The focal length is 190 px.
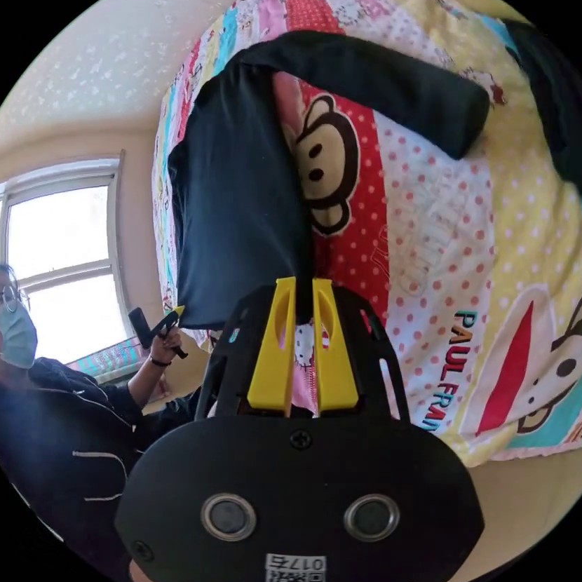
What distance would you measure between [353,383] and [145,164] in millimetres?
1965

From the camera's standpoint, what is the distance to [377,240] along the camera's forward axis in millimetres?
182

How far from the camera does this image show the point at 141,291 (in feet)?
4.269

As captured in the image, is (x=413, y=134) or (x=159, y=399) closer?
(x=413, y=134)

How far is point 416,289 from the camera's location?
0.159 m

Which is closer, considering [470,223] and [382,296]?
[470,223]

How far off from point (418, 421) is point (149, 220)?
182.6cm

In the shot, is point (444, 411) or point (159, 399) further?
point (159, 399)

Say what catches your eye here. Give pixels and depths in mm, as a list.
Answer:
- cartoon-print bed (448, 239): 130 mm

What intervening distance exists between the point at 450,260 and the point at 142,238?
1770 millimetres

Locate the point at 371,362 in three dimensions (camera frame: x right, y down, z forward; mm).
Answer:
(31, 28, 69)

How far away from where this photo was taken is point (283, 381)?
66 millimetres

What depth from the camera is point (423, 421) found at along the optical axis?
154mm

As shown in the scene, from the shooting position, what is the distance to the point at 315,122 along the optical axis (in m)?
0.197

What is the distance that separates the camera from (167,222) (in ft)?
2.573

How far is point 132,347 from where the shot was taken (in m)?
1.208

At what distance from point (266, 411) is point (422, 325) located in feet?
0.538

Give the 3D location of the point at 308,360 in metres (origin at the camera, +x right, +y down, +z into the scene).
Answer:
(0.025, 0.098, 0.268)
